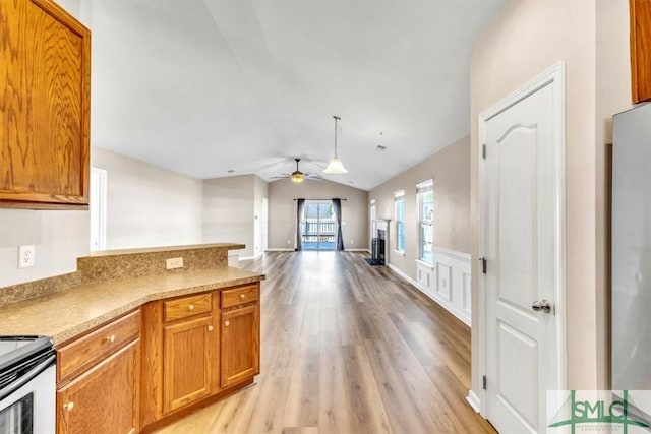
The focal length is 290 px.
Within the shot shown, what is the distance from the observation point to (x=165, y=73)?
3139mm

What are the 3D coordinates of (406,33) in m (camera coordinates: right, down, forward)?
(0.60, -1.37, 2.16)

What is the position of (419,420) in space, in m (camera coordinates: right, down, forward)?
(0.62, 1.35, 1.93)

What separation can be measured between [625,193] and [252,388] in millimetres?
2488

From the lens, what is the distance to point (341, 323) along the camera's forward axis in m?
3.65

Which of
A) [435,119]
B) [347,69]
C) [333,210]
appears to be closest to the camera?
[347,69]

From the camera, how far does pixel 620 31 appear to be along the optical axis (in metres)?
1.16

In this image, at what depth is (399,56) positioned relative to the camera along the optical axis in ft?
8.07

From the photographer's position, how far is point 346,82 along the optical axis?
3.12 m

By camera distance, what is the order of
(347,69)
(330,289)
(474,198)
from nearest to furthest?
1. (474,198)
2. (347,69)
3. (330,289)

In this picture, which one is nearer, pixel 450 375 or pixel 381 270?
pixel 450 375

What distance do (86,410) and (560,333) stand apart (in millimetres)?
2235

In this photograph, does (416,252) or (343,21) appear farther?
(416,252)

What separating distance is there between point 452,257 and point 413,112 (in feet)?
6.93

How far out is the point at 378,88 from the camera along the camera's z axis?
3.09 metres

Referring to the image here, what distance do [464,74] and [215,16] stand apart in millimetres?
2163

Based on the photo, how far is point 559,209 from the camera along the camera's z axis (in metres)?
1.37

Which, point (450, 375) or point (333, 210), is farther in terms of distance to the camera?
point (333, 210)

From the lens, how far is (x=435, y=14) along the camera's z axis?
194 cm

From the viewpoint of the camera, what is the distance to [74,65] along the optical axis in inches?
60.2

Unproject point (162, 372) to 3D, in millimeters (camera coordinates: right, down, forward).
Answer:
(-1003, 956, 1782)

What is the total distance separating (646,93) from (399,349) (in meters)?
2.66

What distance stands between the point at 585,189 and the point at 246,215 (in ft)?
30.4
